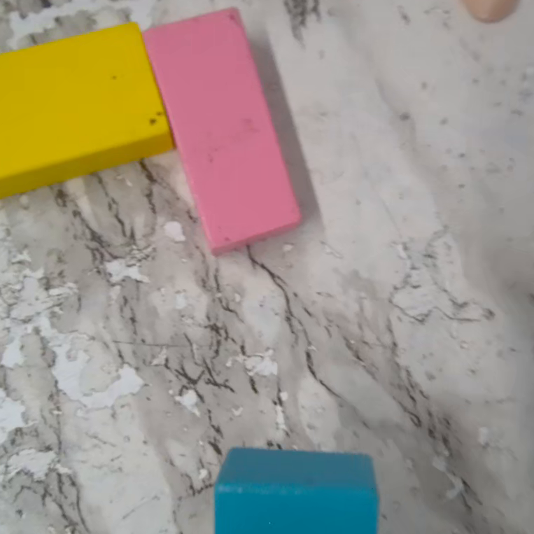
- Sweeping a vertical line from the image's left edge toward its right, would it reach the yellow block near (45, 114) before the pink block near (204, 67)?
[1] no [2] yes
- 2
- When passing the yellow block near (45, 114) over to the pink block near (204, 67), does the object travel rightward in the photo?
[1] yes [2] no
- 1
